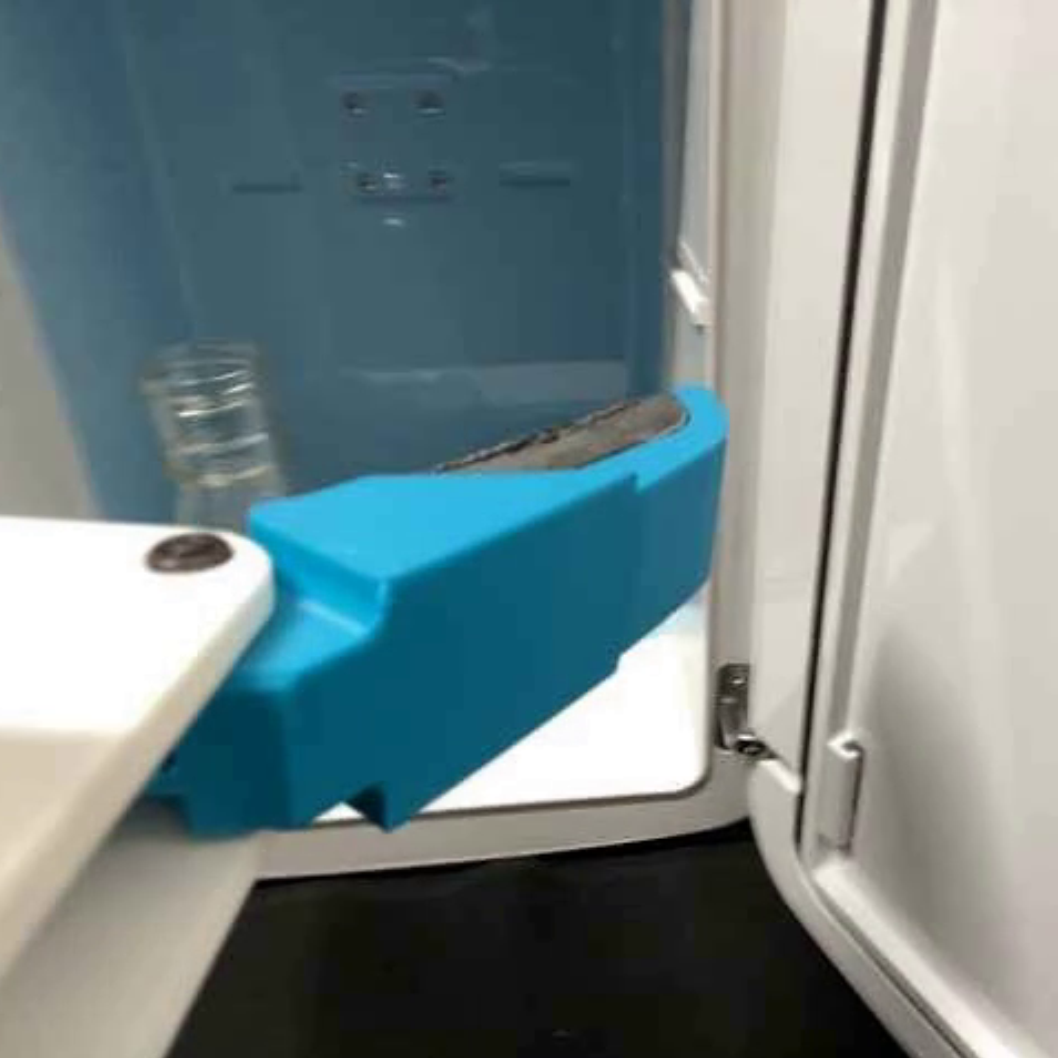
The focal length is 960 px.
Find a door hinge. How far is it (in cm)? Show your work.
Location: (735, 677)
Endpoints: (724, 664), (746, 754)
Size in pixels = √((746 − 724)² + (754 − 664)²) = 93 px
Actual size ≈ 2.9 cm
Distance from the camera = focal length × actual size ÷ size in pixels = 960 × 2.9 ÷ 93 = 29.9 cm
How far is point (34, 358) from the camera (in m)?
0.31
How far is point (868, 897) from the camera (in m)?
0.28
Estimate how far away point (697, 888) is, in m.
0.33
